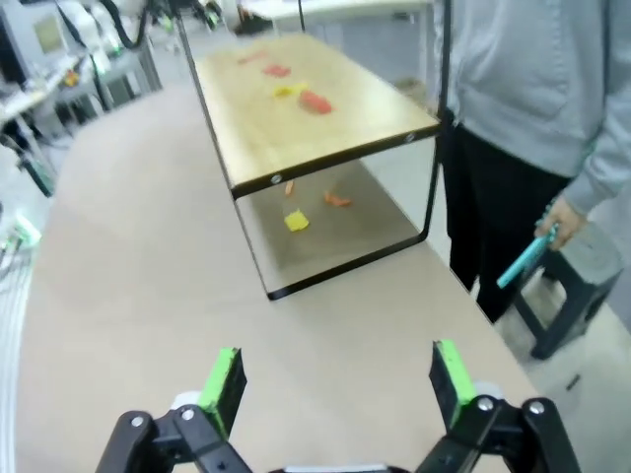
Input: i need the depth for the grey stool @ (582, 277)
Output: Approximately 77.1 centimeters.
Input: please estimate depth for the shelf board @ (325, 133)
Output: Approximately 29.9 centimeters.
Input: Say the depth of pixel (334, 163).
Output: Approximately 28.5 centimeters.
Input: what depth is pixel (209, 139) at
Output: Approximately 69.2 centimeters.
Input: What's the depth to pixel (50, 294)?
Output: Approximately 49.9 centimeters.
